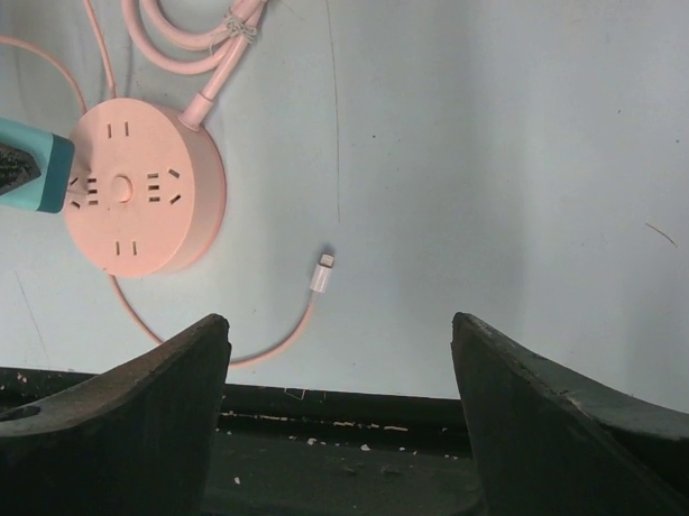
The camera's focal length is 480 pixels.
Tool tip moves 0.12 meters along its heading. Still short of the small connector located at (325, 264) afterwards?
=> No
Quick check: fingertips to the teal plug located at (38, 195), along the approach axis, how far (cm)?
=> 10.0
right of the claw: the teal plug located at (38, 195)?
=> No
